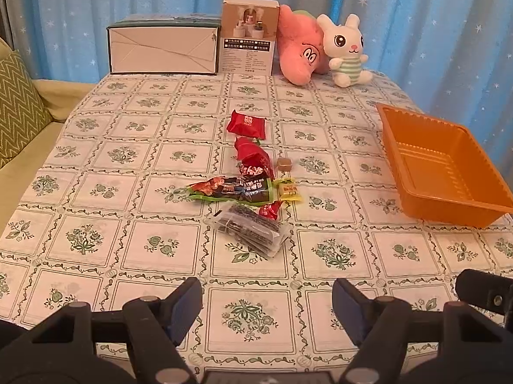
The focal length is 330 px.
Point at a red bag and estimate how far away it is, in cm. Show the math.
Location: (243, 125)
Endpoints: (229, 121), (265, 130)
Apparent size = sqrt((265 - 229)**2 + (130 - 121)**2) = 37 px
Real size ~ 6.3 cm
Depth = focal length * real size / apparent size = 330 * 6.3 / 37 = 56.2 cm
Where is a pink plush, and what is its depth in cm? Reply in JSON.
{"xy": [299, 33], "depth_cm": 71.3}
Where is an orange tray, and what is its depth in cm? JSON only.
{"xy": [446, 180], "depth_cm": 53.2}
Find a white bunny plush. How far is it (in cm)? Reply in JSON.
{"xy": [342, 39], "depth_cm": 69.1}
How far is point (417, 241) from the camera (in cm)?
40.9
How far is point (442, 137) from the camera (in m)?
0.582
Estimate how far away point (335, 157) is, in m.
0.530
